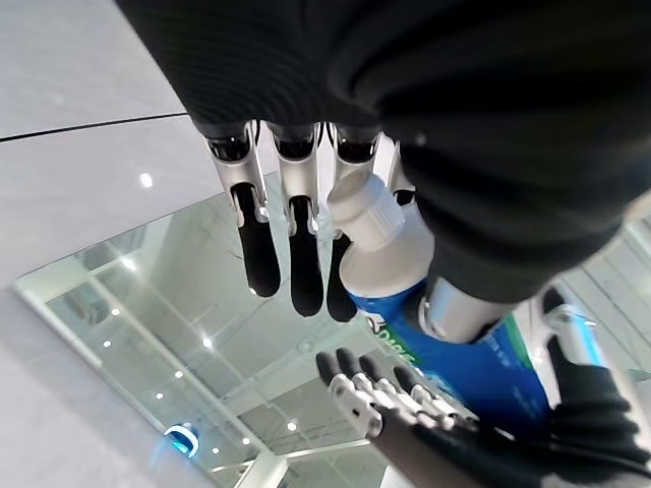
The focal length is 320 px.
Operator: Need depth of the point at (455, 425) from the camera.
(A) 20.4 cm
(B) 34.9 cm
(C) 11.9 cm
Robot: A
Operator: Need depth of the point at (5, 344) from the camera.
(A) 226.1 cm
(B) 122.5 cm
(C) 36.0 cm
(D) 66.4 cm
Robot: C
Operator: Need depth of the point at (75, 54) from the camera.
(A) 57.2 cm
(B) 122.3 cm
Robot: A
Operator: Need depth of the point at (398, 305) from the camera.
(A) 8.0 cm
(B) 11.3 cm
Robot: B
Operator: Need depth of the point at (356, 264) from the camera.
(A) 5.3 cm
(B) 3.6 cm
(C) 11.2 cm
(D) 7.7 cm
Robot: C
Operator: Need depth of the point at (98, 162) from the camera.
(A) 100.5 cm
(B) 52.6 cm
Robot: B
